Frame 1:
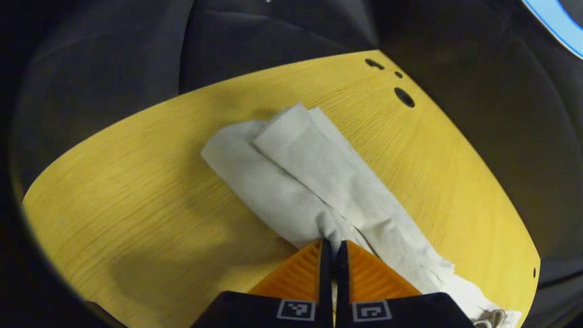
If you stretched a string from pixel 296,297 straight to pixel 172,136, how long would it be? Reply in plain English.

5.8 in or so.

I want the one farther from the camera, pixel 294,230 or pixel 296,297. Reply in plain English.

It would be pixel 294,230.

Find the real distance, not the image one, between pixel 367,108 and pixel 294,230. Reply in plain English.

8.5 in or so.

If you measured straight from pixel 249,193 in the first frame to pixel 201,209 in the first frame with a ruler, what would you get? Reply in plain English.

Close to 1.4 in.

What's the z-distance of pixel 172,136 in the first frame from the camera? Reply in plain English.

Around 5.9 in.

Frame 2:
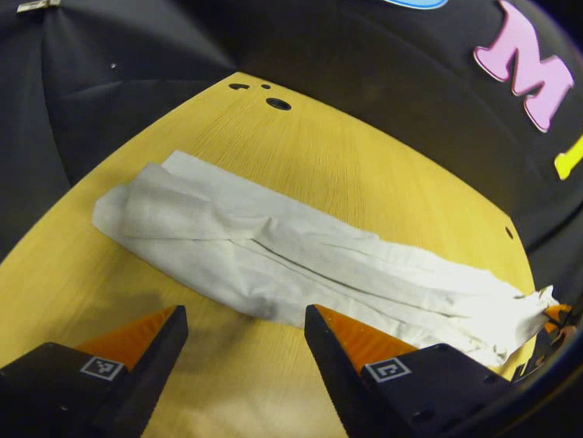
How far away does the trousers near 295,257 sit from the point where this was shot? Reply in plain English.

Approximately 8.6 in.

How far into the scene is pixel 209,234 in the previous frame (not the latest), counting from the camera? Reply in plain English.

It's about 5.0 in away.

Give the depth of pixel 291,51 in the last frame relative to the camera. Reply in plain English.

It's roughly 14.9 in from the lens.

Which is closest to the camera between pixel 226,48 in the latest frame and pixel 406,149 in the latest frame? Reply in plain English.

The closer one is pixel 226,48 in the latest frame.

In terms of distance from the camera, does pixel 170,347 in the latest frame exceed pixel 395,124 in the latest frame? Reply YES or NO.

NO.

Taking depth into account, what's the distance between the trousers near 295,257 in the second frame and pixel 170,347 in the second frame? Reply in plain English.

Just about 5.5 in.

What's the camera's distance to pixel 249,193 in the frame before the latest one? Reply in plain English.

I'd say 5.7 in.

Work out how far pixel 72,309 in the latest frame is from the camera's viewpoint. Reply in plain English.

Its depth is about 4.3 in.

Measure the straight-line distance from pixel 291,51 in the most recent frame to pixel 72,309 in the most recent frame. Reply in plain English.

roughly 21.1 in

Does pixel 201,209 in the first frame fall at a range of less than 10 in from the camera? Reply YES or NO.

YES.

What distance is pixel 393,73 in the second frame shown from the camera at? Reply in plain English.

It's roughly 14.7 in from the lens.

